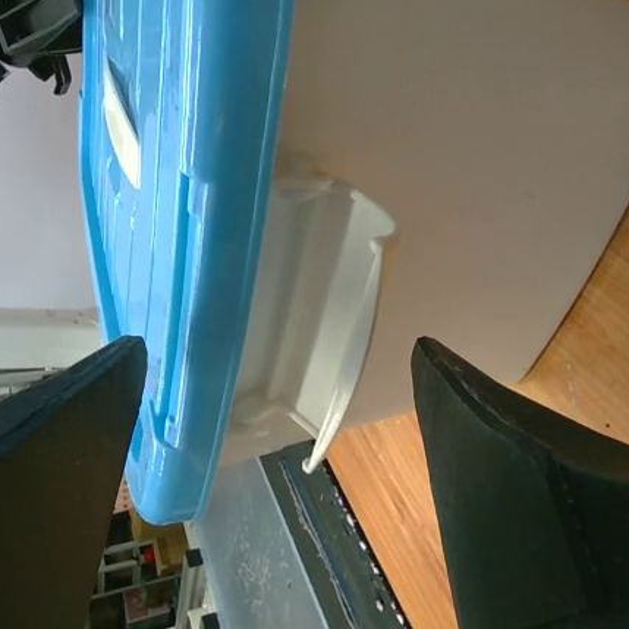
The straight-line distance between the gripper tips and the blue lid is 8.3 cm.
